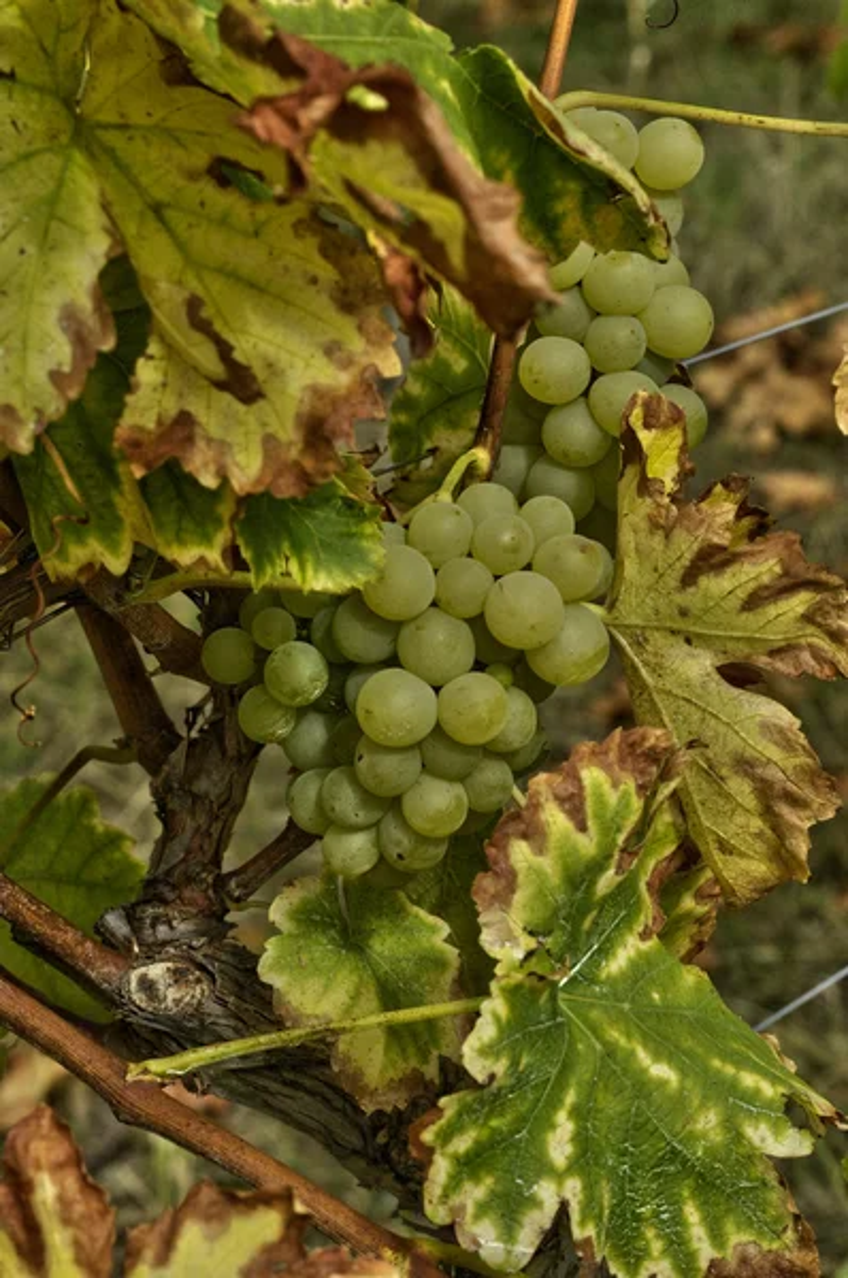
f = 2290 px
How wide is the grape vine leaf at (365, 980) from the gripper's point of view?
5.5 centimetres
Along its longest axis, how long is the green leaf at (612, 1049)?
11.2 centimetres end to end.
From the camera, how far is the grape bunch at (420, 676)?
I'd say 49.9 centimetres.
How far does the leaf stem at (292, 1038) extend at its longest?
Around 7.9 centimetres long.
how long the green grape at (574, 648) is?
About 1.8 centimetres, I think.
